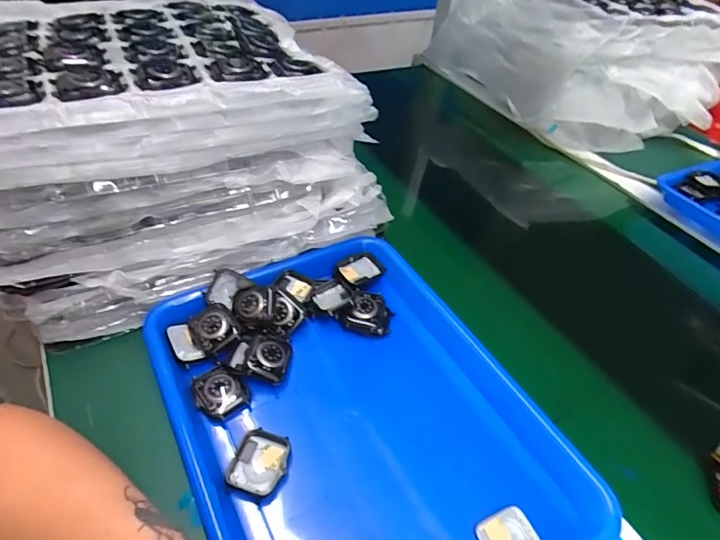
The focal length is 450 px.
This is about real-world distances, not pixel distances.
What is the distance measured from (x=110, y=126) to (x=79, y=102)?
0.023m

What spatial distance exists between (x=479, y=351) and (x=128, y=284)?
0.303m

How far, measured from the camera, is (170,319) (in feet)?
1.280

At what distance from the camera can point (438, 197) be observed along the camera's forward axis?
3.908 feet

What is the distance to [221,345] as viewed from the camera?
37.6cm

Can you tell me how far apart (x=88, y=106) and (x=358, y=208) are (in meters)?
0.235

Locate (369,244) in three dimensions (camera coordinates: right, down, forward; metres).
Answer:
(0.010, -0.027, 0.473)

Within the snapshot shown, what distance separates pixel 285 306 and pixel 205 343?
0.074m

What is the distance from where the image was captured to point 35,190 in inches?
12.90

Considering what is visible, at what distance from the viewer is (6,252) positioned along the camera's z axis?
1.127 ft

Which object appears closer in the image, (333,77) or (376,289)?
(333,77)

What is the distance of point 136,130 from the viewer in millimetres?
336

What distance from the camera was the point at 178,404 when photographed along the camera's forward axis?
35.7 centimetres

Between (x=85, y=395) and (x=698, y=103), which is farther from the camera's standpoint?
(x=698, y=103)

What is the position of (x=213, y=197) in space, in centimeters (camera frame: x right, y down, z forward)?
(-12.9, -6.4, 39.5)

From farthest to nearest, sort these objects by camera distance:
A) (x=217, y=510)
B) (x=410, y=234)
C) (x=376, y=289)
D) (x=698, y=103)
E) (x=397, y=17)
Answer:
(x=397, y=17) → (x=410, y=234) → (x=698, y=103) → (x=376, y=289) → (x=217, y=510)

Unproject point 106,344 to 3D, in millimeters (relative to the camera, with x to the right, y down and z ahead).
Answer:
(-226, 66, 399)

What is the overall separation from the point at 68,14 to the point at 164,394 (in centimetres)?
37.6

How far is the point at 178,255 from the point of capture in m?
0.392

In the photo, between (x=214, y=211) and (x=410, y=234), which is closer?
(x=214, y=211)

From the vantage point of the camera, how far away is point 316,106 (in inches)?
15.26

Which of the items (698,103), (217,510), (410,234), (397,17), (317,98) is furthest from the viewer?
(397,17)

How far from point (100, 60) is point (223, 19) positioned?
0.629ft
